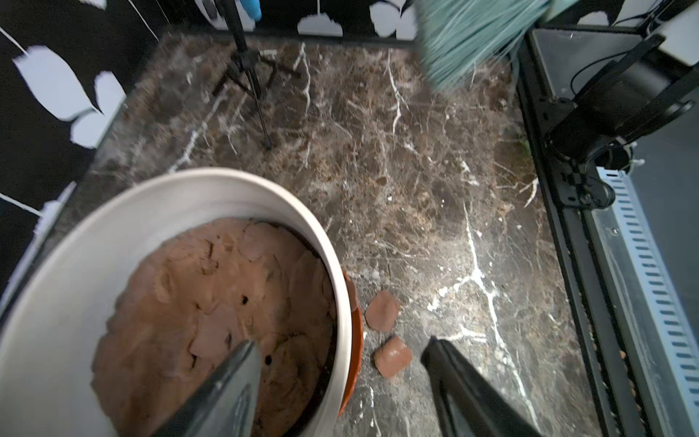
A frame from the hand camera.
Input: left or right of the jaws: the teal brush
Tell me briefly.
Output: Right, I think.
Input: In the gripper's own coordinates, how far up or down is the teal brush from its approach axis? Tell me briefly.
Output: Just 10.7 centimeters up.
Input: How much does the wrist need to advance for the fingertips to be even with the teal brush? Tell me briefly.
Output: Around 7.6 centimeters forward.
